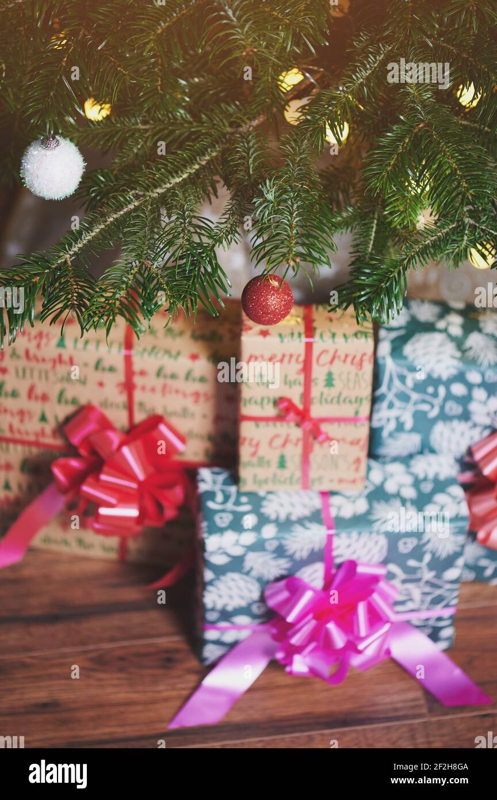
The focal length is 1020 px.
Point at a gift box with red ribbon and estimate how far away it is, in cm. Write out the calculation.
Location: (304, 402)
Edge pixels: (297, 488), (316, 305)
Apparent size = √((316 − 297)² + (488 − 305)²) = 184 px
Actual size ≈ 19.6 cm
Distance from the camera = focal length × actual size / apparent size = 1020 × 19.6 / 184 = 108.7 cm
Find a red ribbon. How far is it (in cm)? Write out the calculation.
Location: (305, 410)
Edge pixels: (304, 488), (305, 305)
Apparent size = √((305 − 304)² + (488 − 305)²) = 183 px
Actual size ≈ 19.5 cm
Distance from the camera = focal length × actual size / apparent size = 1020 × 19.5 / 183 = 108.7 cm
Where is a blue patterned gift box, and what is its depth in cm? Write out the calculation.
Location: (299, 543)
Edge pixels: (201, 562), (466, 523)
Apparent size = √((466 − 201)² + (562 − 523)²) = 268 px
Actual size ≈ 29.4 cm
Distance from the camera = focal length × actual size / apparent size = 1020 × 29.4 / 268 = 111.9 cm
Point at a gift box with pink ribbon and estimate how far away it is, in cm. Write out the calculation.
Location: (330, 582)
Edge pixels: (201, 615), (462, 548)
Apparent size = √((462 − 201)² + (615 − 548)²) = 269 px
Actual size ≈ 29.4 cm
Distance from the camera = focal length × actual size / apparent size = 1020 × 29.4 / 269 = 111.5 cm
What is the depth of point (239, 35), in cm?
90.8
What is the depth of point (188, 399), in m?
1.161
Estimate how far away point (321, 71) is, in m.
1.014
